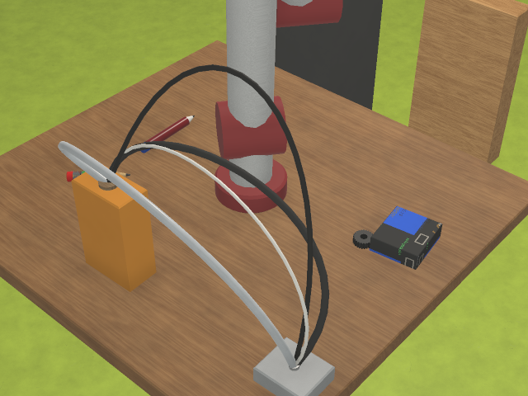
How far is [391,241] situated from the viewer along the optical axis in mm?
1216

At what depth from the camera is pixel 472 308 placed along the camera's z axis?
2437mm

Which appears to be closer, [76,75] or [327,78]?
[327,78]

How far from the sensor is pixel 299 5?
3.880 feet

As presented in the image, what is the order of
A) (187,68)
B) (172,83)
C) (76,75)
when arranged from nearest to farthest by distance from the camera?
(172,83) → (187,68) → (76,75)

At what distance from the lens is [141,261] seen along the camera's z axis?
1.164 m

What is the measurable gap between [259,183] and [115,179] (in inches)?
7.02

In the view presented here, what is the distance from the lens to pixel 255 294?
3.844 ft

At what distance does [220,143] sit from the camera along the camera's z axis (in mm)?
1263

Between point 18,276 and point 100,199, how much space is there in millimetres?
202

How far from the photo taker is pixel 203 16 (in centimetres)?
380.5

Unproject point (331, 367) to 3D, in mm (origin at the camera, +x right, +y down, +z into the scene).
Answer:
(82, 208, 1040)

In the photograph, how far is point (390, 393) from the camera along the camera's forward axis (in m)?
2.203

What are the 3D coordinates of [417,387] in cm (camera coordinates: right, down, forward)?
(40.3, 49.5, 222.0)

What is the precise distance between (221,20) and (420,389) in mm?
2113

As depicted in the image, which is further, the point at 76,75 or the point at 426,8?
the point at 76,75

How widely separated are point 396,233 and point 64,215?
19.79 inches
